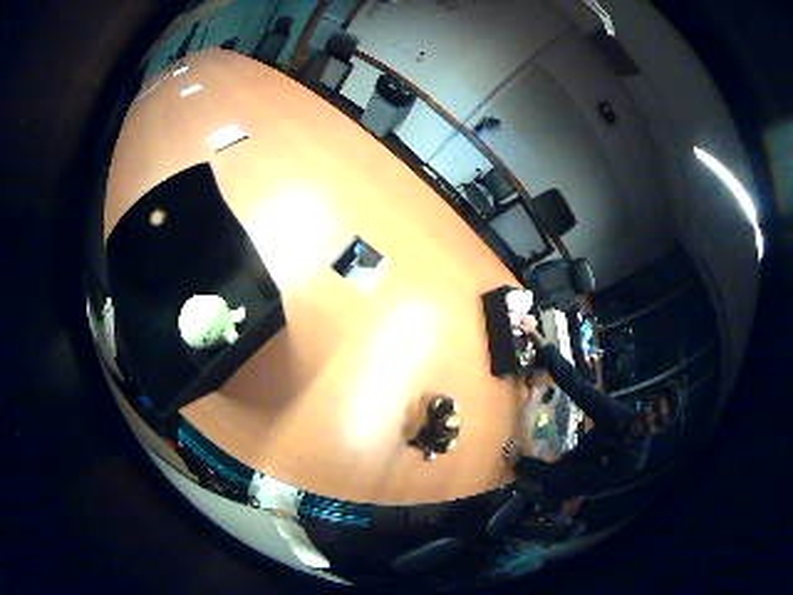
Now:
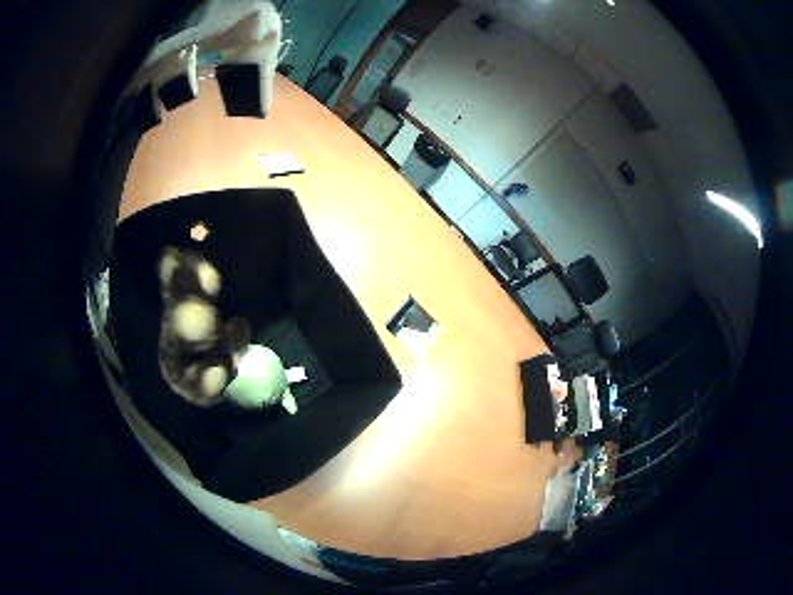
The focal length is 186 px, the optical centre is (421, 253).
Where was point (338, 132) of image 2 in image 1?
[282, 94]
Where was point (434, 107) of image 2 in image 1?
[395, 45]
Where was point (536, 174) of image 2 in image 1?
[508, 109]
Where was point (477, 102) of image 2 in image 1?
[440, 39]
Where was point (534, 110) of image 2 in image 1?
[503, 44]
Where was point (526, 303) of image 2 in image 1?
[499, 237]
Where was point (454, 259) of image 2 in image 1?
[412, 199]
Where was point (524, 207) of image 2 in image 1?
[497, 142]
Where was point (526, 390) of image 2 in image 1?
[489, 323]
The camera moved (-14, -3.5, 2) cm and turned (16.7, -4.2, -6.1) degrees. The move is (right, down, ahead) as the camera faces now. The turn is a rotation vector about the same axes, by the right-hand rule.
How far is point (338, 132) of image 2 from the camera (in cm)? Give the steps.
Match in image 1: (282, 94)
Lens distortion: too large to triangulate
Estimated depth ≈ 98.7 cm
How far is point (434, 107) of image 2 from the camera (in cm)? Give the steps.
Match in image 1: (395, 45)
Lens distortion: too large to triangulate
Estimated depth ≈ 231.3 cm
